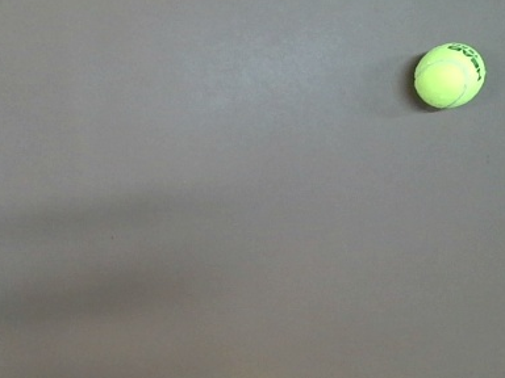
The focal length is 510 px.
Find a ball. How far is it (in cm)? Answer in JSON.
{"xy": [450, 75], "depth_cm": 51.0}
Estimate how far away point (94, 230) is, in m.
0.61
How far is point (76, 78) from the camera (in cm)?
58.0
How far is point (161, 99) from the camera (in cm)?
58.2
